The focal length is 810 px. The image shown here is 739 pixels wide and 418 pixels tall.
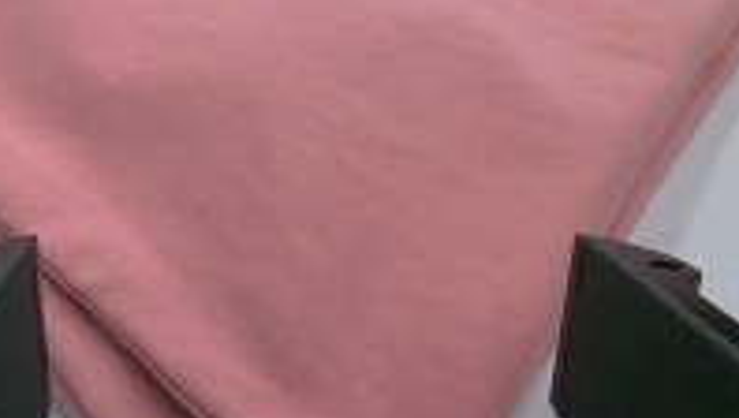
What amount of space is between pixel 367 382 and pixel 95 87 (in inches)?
3.00

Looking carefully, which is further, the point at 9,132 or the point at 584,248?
the point at 9,132

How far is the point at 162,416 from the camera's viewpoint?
0.123 m

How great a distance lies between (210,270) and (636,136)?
91 mm

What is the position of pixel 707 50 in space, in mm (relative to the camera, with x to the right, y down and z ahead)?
(76, -36, 205)

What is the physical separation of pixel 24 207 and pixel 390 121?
0.229ft

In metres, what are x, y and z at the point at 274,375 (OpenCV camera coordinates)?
(-0.015, 0.026, 0.123)

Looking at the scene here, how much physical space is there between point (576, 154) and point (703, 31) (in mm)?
65

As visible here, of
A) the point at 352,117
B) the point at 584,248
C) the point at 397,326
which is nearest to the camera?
the point at 584,248

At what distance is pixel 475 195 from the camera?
0.152 meters

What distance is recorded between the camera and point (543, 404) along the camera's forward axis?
5.75 inches

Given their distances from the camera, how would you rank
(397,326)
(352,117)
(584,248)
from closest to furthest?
(584,248)
(397,326)
(352,117)

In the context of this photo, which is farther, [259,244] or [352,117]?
[352,117]

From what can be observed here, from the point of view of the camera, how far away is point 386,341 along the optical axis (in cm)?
13.0

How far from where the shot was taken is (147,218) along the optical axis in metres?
0.137

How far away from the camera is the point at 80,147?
0.474ft

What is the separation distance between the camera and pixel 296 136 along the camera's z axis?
15.1cm

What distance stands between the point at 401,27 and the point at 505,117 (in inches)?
1.19

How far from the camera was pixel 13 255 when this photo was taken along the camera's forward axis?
90 mm

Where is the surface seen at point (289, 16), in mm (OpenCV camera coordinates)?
(-17, -40, 174)

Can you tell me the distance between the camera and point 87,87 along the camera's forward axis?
5.92 inches

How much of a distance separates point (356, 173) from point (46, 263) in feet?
0.187

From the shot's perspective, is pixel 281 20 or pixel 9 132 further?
pixel 281 20
